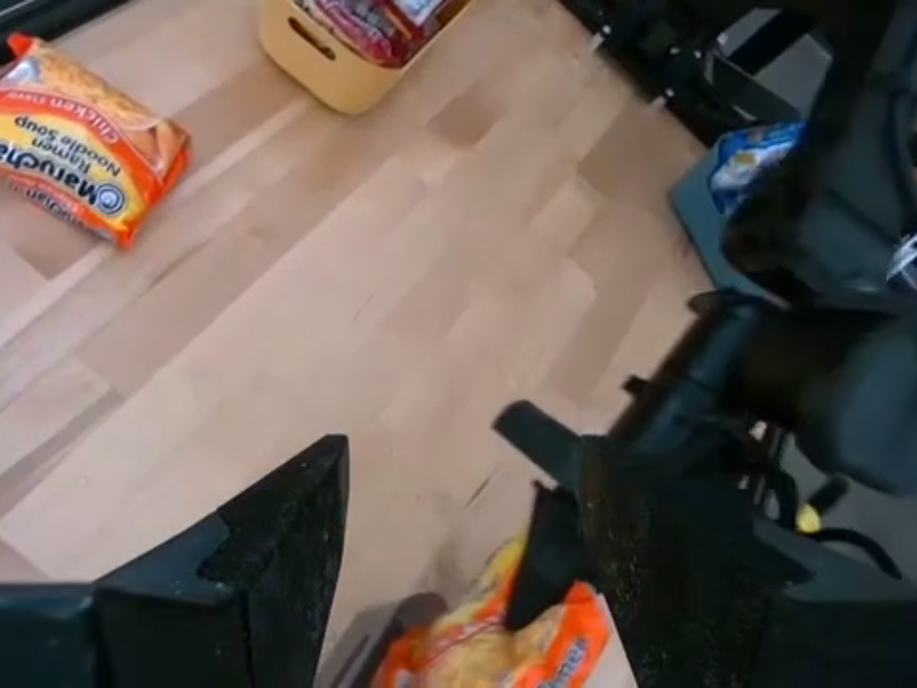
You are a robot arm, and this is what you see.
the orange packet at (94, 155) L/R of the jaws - left
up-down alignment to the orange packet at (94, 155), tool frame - 3.8 cm up
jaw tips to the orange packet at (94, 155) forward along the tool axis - 33.4 cm
